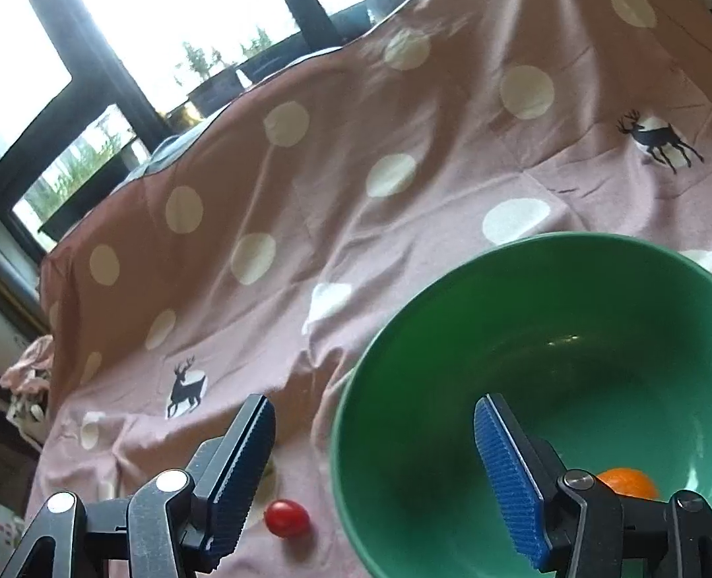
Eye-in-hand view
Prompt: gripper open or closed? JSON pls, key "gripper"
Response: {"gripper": "open"}

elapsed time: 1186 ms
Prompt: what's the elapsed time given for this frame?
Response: The elapsed time is 1186 ms.

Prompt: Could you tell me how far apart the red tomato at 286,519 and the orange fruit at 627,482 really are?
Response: Approx. 19.6 cm

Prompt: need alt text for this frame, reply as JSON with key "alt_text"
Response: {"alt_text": "Wrist camera view of two gripper fingers over a pink patterned cloth, with a small red fruit beside a green bowl holding something orange"}

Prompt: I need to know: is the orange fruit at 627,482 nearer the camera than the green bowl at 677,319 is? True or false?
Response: True

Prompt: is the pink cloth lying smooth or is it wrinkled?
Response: The pink cloth is wrinkled.

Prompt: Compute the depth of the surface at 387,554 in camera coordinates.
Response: Approx. 13.8 cm

